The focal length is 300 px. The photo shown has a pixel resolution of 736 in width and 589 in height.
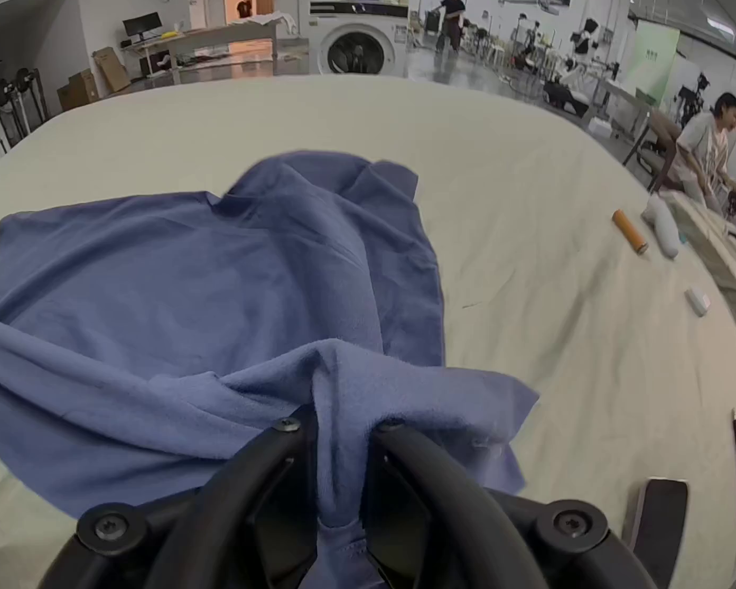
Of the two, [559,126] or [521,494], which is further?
[559,126]

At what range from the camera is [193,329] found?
0.187m

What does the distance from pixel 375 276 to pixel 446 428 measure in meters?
0.140

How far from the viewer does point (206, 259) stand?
22.2 centimetres

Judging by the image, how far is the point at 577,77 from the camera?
285.5 cm

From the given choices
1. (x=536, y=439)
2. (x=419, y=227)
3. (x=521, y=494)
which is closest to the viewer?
(x=521, y=494)

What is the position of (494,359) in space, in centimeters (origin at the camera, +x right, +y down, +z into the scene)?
(8.8, 4.6, 19.6)

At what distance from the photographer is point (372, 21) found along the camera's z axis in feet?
4.035

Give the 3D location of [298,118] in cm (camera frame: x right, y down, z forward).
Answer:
(-11.1, -28.6, 42.5)

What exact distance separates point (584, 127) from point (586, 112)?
2.688ft

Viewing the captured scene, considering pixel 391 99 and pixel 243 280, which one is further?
pixel 391 99

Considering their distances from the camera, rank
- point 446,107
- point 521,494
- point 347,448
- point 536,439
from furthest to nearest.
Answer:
point 446,107 > point 536,439 > point 521,494 > point 347,448

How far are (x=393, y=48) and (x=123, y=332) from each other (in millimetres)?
1925

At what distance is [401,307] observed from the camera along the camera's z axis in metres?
0.206

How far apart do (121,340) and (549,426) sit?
12.13 inches

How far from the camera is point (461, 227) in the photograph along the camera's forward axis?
27.8 cm

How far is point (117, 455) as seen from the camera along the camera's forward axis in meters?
0.091

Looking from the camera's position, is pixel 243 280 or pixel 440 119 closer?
pixel 243 280

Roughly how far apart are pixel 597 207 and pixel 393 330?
39.2cm

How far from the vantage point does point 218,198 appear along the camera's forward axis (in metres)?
0.261

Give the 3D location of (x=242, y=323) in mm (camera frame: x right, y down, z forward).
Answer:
(-86, 21, 194)

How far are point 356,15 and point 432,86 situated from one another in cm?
118.4

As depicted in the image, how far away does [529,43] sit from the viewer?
4953 millimetres
